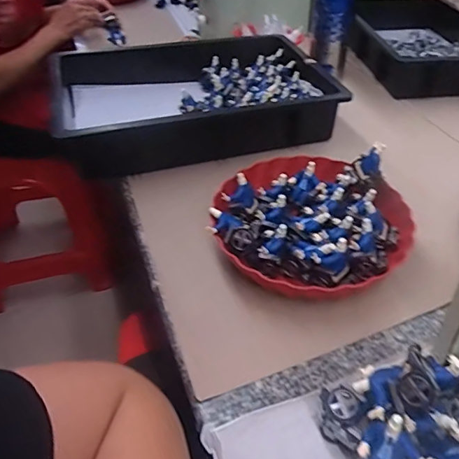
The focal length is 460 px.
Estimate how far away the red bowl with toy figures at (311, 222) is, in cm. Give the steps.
Edges: (208, 227), (414, 227)
True span ≈ 26.0 cm
Span in the image = 414 - 208 = 206 px
Distance = focal length × true span / span in the image = 460 × 26.0 / 206 = 58.1 cm
